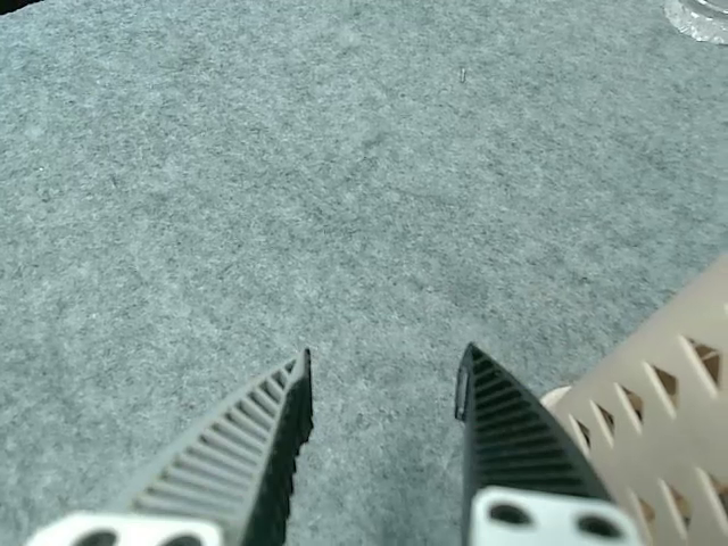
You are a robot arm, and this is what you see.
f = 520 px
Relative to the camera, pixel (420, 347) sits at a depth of 18.4 cm.
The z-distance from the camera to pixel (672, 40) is 28.5 cm.
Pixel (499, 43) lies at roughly 26.1 cm from the camera.
